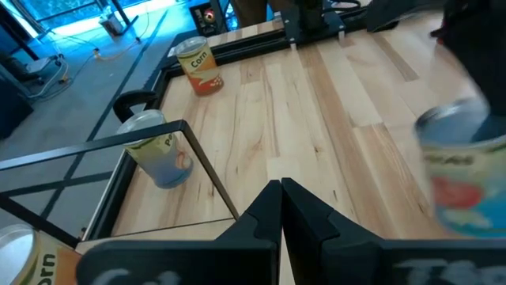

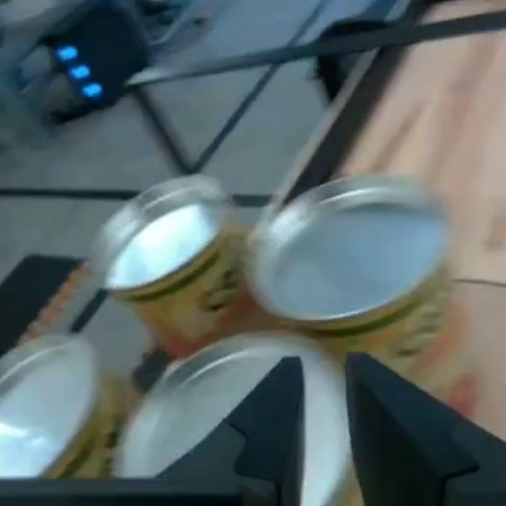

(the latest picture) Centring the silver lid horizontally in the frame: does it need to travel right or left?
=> left
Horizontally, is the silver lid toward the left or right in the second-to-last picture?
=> right
